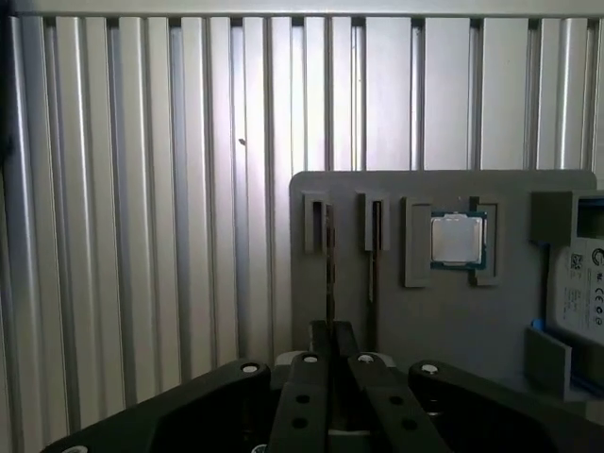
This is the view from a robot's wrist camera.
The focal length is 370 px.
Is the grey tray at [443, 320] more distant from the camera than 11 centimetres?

yes

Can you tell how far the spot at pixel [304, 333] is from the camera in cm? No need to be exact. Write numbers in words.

twenty-five centimetres

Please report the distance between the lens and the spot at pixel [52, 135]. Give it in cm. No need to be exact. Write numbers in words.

twenty-four centimetres

